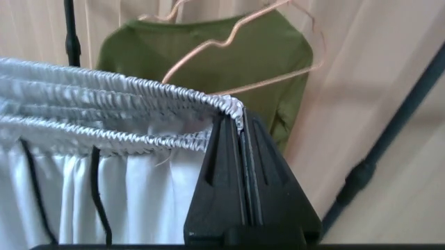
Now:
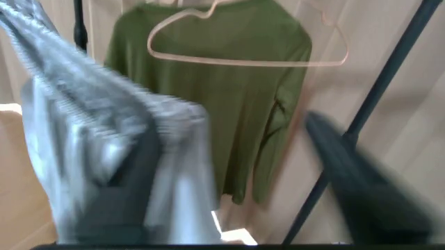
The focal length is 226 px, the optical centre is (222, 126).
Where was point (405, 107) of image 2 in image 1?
[421, 126]
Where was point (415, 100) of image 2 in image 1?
[433, 118]
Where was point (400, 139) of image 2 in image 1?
[415, 159]
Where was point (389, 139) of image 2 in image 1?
[402, 158]
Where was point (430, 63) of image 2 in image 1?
out of view
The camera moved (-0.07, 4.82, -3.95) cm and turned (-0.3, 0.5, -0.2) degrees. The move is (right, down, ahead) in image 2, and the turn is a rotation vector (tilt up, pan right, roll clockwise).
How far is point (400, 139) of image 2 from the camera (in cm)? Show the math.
In image 1: (415, 159)
Lens distortion: small
Corrected for the turn = (415, 159) rotated by (0.3, -0.5, 0.2) degrees = (411, 158)
Shift in y = 158 − 139 = 19 px
Pixels from centre = 158 − 126 = 32 px
Depth = (focal length × move down − pixels from centre × move ahead) ÷ shift = (226 × 4.82 − 32 × (-3.95)) ÷ 19 = (1089.32 − (-126.4)) ÷ 19 = 1215.72 ÷ 19 = 64.0 cm
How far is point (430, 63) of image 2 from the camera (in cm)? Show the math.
In image 1: out of view, so can't triangulate
Depth by eye ≈ 52.5 cm
